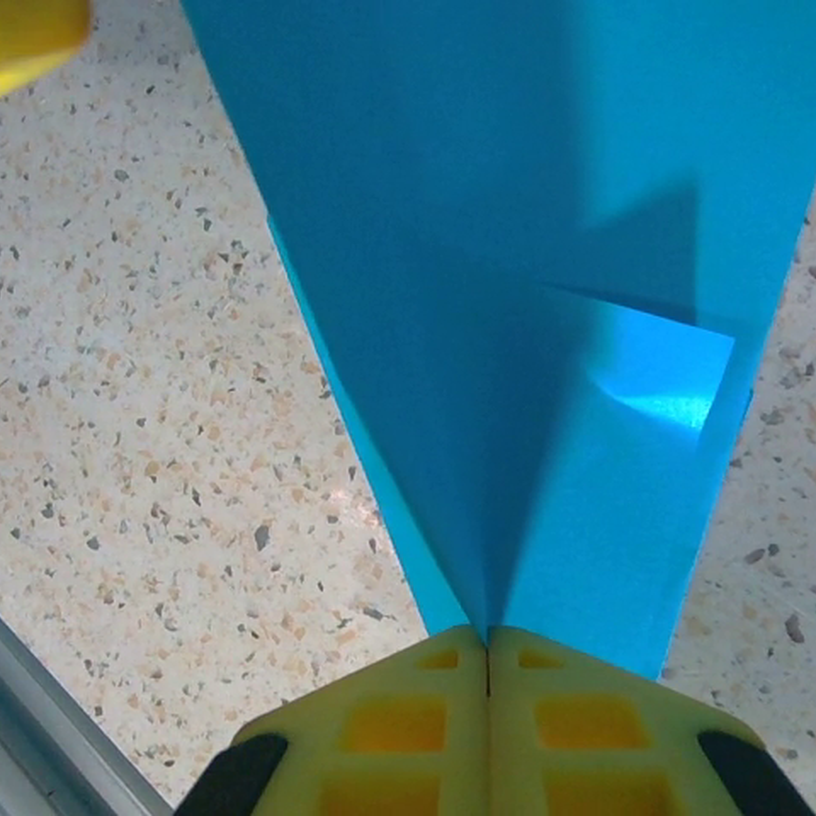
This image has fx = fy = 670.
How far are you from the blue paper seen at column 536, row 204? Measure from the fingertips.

The fingertips are 73 millimeters from the blue paper seen at column 536, row 204.

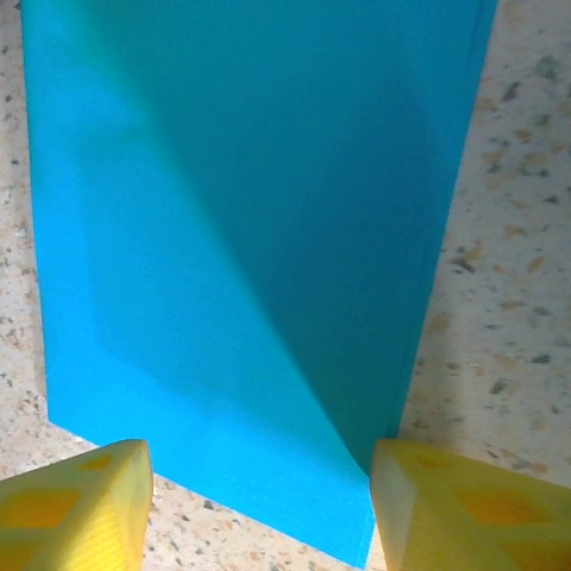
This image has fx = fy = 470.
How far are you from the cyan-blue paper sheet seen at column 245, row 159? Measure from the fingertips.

The fingertips are 60 millimeters from the cyan-blue paper sheet seen at column 245, row 159.

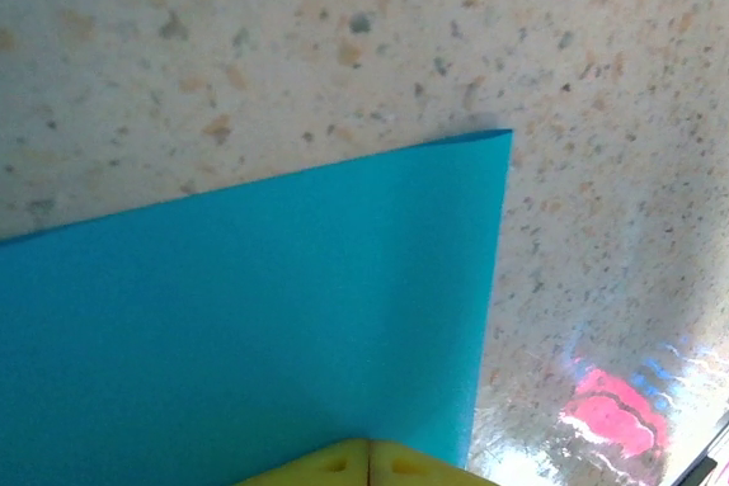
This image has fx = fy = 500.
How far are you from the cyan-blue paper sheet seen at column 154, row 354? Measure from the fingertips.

The fingertips are 52 millimeters from the cyan-blue paper sheet seen at column 154, row 354.

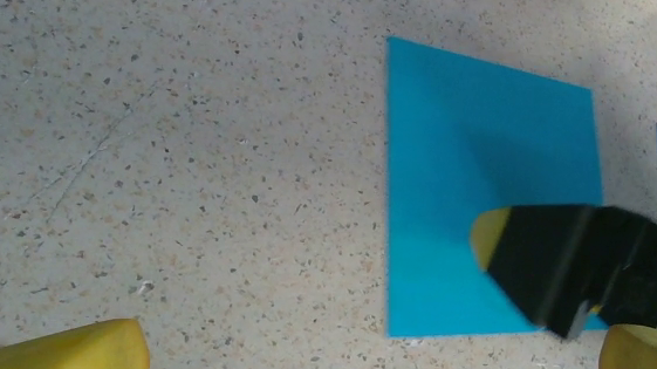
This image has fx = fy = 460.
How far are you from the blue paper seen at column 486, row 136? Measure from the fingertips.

The fingertips are 257 millimeters from the blue paper seen at column 486, row 136.

